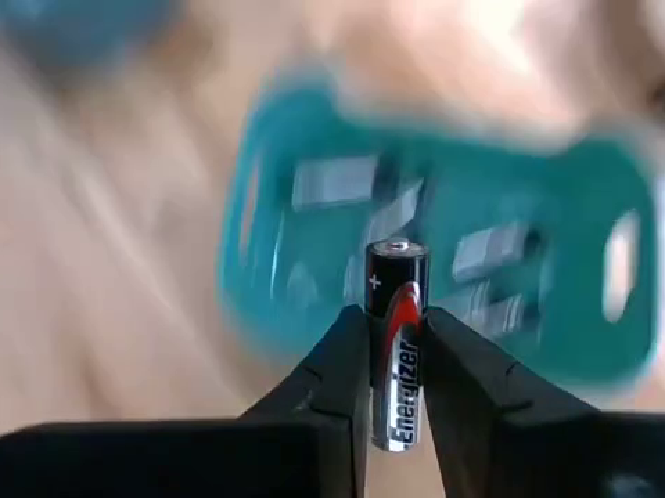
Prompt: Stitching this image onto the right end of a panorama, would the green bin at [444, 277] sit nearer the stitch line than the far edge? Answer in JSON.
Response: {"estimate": "no"}

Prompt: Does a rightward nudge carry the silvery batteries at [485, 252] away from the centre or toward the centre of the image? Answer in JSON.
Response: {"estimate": "away from the centre"}

